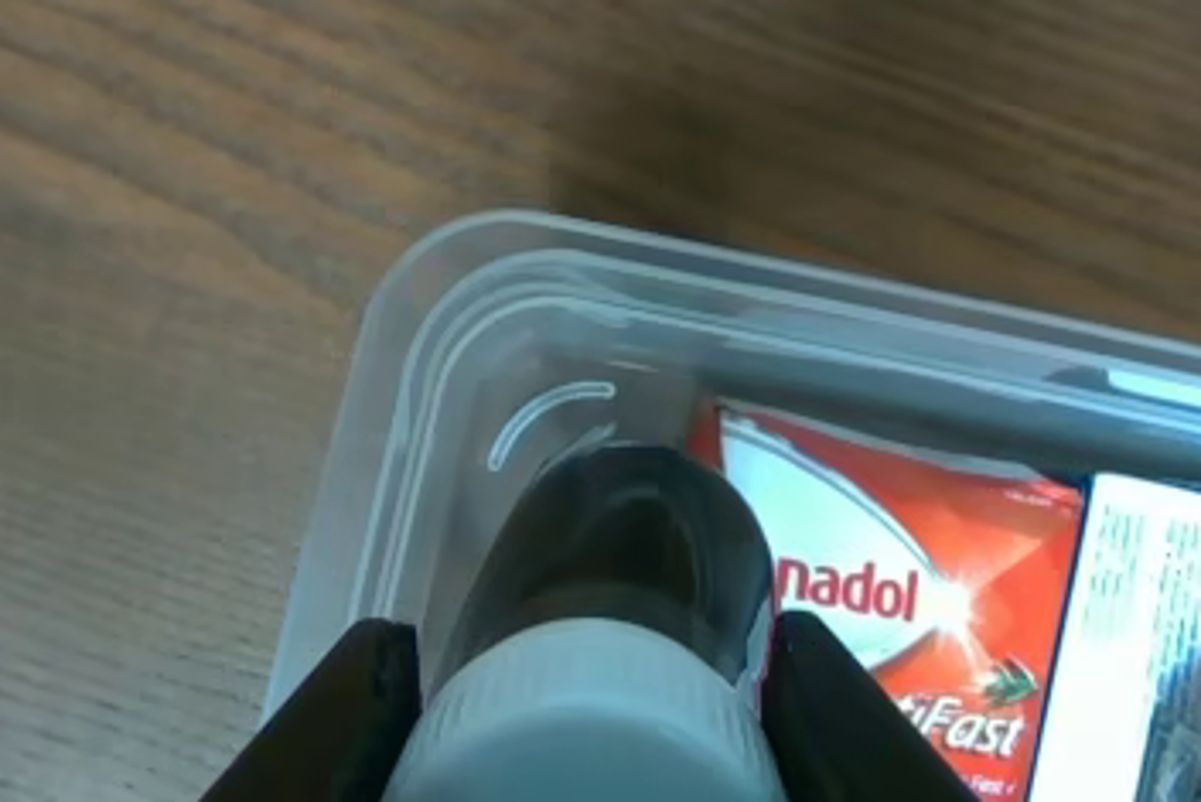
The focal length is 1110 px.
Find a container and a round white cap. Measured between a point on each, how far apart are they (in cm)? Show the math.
Container: pixel (530, 312), depth ≈ 14.8 cm
Round white cap: pixel (585, 783), depth ≈ 6.8 cm
Gap across the image ≈ 2.8 cm
Depth gap = 14.8 − 6.8 = 8.0 cm
Distance = √(gap across the image² + depth gap²) = √(2.8² + 8.0²) = 8.5 cm
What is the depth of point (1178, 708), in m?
0.204
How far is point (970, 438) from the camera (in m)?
0.232
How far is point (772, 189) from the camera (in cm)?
24.7
